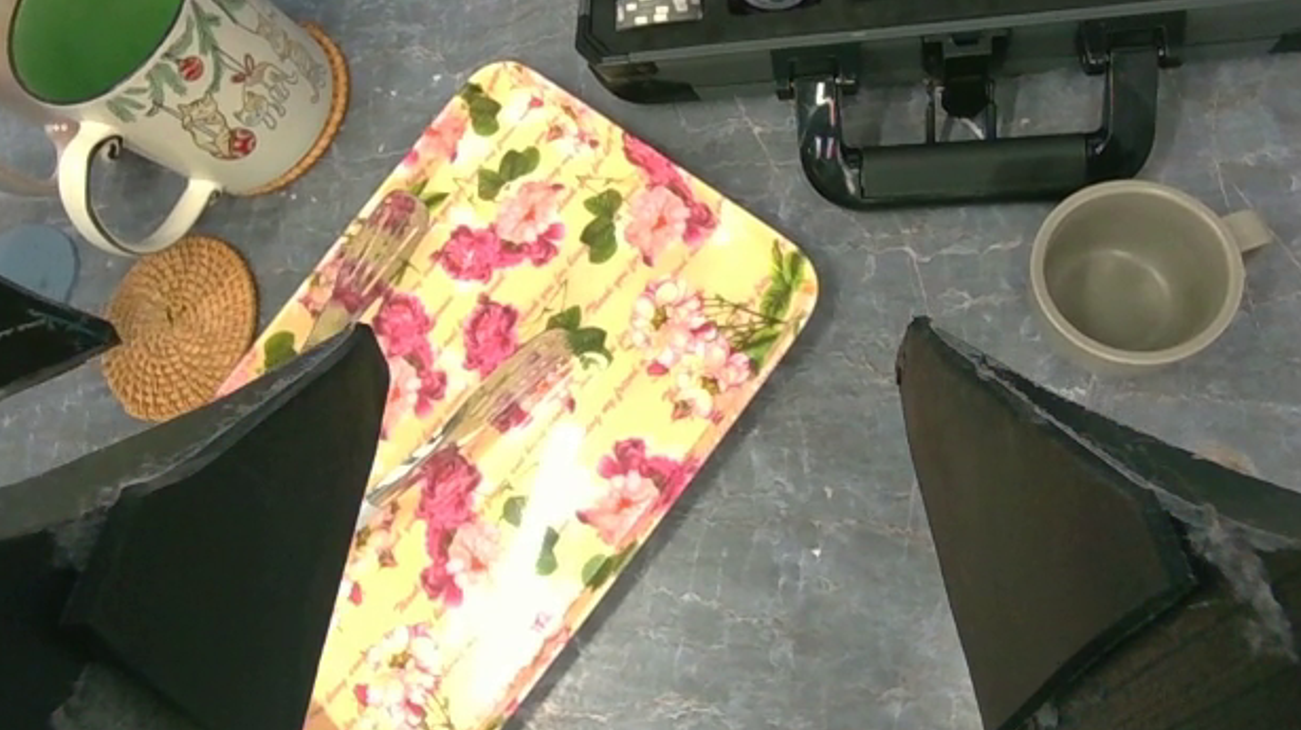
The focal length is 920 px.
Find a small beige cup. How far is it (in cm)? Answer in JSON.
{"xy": [1137, 263], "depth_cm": 35.5}
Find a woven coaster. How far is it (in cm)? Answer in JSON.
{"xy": [182, 309], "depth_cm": 48.3}
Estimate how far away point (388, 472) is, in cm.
42.0
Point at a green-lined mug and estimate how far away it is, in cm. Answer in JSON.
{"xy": [157, 51], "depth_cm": 39.1}
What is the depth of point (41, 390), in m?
0.499
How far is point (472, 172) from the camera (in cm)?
46.1
